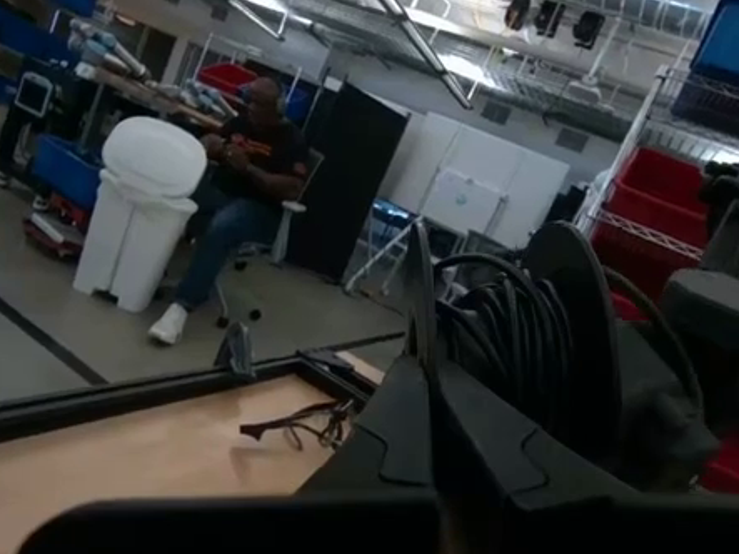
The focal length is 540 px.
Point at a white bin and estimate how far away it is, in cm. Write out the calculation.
Location: (154, 154)
Opposite edges: (121, 306), (162, 122)
Size in the image = √((162 - 121)² + (306 - 122)²) = 189 px
True size ≈ 90.8 cm
Depth = focal length × true size / size in the image = 540 × 90.8 / 189 = 259.4 cm
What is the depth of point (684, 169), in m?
1.733
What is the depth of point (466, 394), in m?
0.086
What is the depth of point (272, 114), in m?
2.810
